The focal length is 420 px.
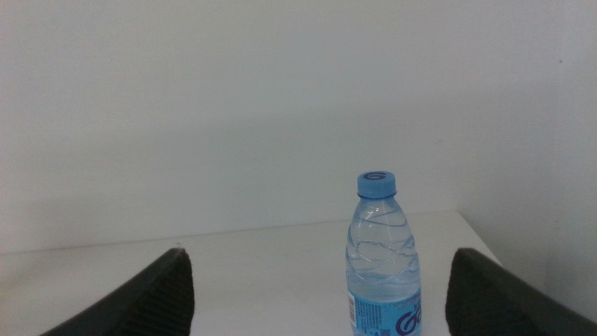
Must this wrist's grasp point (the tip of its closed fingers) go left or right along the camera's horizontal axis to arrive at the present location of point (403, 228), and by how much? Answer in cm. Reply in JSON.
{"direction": "right", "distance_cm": 8.8}

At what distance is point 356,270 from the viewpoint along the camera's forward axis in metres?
0.361

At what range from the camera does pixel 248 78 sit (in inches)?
23.54

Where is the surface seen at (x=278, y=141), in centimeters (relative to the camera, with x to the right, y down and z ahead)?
(-2.0, -4.3, 62.8)

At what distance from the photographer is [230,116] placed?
61.6 centimetres

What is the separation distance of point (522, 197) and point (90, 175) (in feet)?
2.181

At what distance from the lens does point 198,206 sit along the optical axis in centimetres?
66.6

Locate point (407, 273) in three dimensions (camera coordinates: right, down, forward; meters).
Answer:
(0.097, 0.088, 0.357)

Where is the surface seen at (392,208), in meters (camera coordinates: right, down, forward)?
(0.085, 0.033, 0.356)

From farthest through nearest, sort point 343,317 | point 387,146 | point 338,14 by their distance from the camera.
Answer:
point 387,146 → point 338,14 → point 343,317

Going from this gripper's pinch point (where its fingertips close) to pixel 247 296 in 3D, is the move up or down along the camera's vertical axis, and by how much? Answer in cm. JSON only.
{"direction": "down", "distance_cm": 11.7}

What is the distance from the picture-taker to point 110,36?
1.914 ft

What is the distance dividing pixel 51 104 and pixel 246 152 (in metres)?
0.290

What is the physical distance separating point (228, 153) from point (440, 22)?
1.146 ft

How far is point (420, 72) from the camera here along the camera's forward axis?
0.591 meters

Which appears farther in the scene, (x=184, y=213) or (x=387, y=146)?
(x=184, y=213)

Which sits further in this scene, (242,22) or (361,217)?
(242,22)

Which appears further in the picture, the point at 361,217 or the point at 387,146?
the point at 387,146

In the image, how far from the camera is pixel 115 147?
636mm

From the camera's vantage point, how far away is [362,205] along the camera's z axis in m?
0.360

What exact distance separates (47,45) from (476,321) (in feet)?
2.151

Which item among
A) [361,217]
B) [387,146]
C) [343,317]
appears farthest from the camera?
[387,146]

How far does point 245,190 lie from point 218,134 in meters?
0.097

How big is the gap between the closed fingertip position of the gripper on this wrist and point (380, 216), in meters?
0.244

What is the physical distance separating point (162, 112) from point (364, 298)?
1.334ft

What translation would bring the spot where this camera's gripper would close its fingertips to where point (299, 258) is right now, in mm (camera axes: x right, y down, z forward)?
(4, 88, 457)

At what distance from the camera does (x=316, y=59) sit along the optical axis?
58.7 cm
